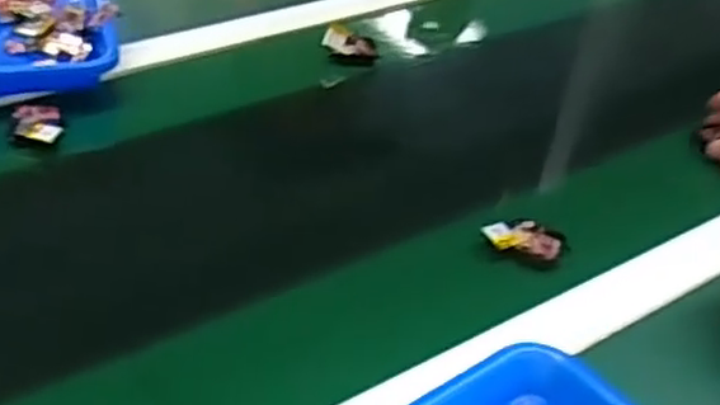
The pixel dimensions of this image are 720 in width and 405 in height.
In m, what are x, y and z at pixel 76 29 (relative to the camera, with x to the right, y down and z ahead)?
(-0.242, -0.148, 0.737)

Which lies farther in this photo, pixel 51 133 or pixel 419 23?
pixel 419 23

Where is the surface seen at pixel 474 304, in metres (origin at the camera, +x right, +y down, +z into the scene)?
(0.078, 0.070, 0.606)

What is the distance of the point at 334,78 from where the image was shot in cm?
80.2

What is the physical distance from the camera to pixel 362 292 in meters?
0.603

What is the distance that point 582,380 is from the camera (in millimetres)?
486

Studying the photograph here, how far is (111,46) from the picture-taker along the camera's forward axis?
0.710 m

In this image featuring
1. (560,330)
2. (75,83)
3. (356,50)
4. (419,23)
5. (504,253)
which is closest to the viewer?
(560,330)

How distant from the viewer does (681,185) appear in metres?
0.734

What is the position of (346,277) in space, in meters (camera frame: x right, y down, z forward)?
(-0.010, 0.052, 0.602)

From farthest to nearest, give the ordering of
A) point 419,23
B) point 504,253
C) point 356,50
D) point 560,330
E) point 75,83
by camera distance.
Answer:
point 419,23 > point 356,50 > point 75,83 > point 504,253 > point 560,330

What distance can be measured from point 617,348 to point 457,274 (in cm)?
11.4

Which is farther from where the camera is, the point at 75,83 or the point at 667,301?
the point at 75,83

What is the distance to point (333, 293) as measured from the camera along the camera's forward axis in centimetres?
59.9

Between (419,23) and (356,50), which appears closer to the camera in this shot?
(356,50)

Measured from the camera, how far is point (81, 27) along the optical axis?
74.2 centimetres

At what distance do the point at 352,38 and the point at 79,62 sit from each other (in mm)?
246

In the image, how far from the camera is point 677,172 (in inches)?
29.09

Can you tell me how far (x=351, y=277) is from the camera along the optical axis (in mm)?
603

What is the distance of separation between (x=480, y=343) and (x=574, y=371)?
0.218 ft

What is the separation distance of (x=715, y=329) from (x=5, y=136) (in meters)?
0.518

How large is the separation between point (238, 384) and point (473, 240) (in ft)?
0.619
